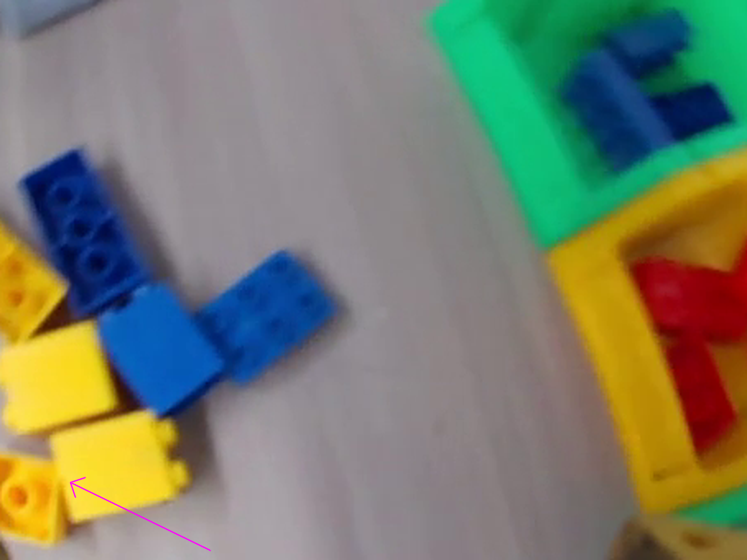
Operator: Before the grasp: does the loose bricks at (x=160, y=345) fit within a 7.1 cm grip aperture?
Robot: Yes.
